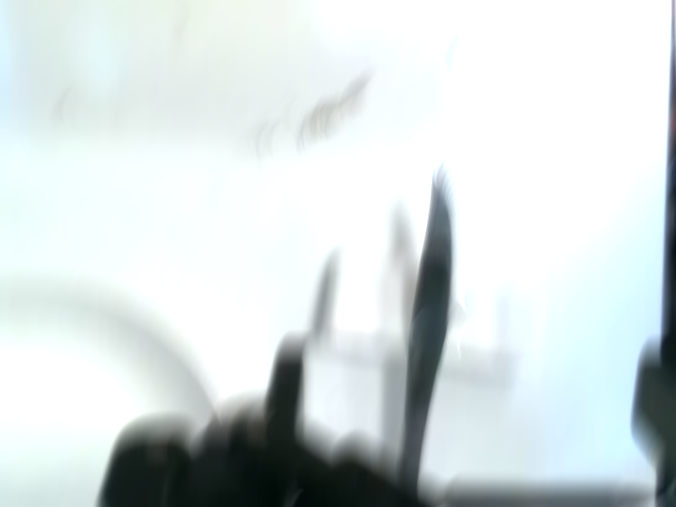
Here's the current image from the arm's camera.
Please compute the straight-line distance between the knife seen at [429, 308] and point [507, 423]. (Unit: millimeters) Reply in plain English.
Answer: Best guess: 69mm.
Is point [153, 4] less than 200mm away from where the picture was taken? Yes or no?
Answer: no
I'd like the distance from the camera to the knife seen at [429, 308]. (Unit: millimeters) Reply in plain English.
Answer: Approximately 340mm.
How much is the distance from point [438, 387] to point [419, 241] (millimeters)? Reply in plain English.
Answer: It's about 69mm.
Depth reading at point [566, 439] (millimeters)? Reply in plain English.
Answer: Point [566, 439] sits about 360mm away.
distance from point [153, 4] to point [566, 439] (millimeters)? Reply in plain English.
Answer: Estimated: 287mm.
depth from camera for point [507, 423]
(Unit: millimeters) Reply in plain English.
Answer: Point [507, 423] sits about 356mm away.
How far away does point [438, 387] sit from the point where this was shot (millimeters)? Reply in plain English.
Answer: Around 353mm.
